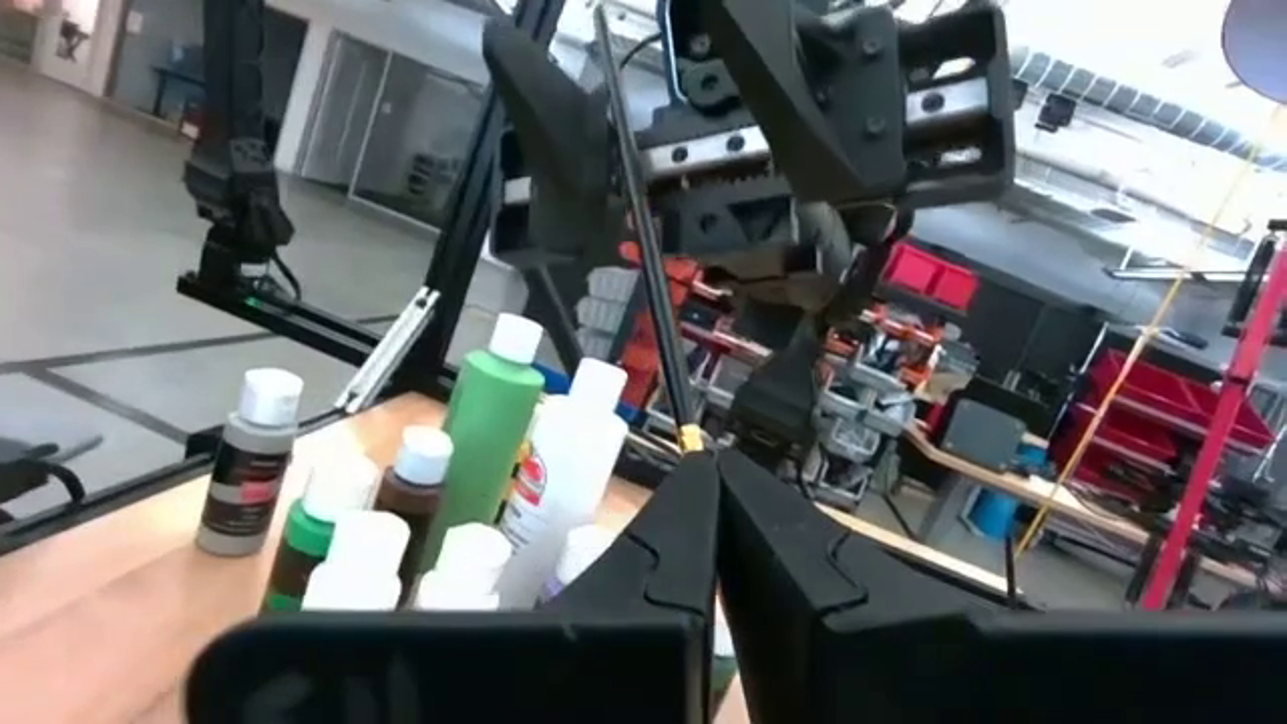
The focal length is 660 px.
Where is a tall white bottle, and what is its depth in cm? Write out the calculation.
Location: (578, 431)
Edges: (519, 471), (600, 501)
Apparent size = sqrt((600 - 519)^2 + (501 - 471)^2) = 86 px
Physical size ≈ 4.8 cm
Distance from the camera = focal length * physical size / apparent size = 660 * 4.8 / 86 = 36.8 cm
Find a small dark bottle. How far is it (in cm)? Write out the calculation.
Location: (252, 459)
Edges: (223, 554), (278, 371)
Apparent size = sqrt((278 - 223)^2 + (554 - 371)^2) = 191 px
Physical size ≈ 10.3 cm
Distance from the camera = focal length * physical size / apparent size = 660 * 10.3 / 191 = 35.6 cm
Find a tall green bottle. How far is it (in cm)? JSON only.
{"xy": [497, 381], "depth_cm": 37.5}
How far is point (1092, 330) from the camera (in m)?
4.293
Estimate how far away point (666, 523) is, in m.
0.077
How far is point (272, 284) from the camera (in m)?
0.737
